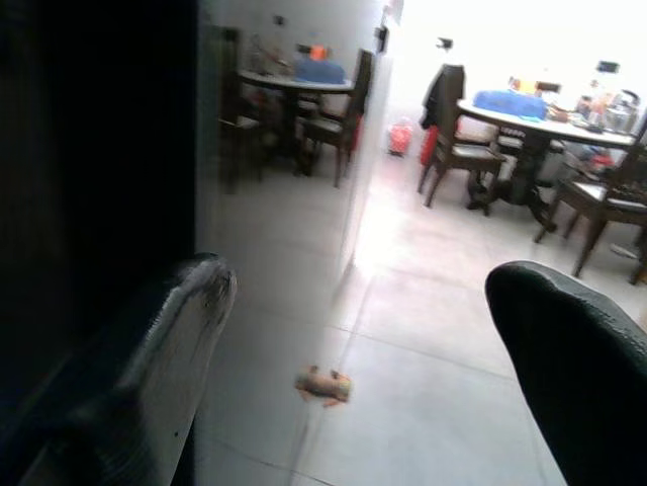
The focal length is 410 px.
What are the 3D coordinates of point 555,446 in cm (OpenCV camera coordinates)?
(4.5, 3.9, 7.8)

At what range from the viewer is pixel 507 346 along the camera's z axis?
0.096 m

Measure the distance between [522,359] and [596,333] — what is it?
24 mm

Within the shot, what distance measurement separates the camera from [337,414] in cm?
97.9

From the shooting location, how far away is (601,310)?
0.070 meters

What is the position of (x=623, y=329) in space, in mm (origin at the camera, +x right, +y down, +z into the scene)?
(49, 14, 65)

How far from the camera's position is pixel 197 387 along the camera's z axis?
0.272ft

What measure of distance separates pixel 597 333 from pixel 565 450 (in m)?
0.024

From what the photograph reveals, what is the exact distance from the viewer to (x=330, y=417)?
0.970m

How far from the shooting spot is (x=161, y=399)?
0.064 meters

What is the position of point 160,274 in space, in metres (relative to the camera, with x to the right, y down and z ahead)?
(-0.032, 0.007, 0.082)

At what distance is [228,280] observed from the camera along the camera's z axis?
0.101 m

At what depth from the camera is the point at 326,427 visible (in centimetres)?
94.9

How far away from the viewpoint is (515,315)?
0.090m
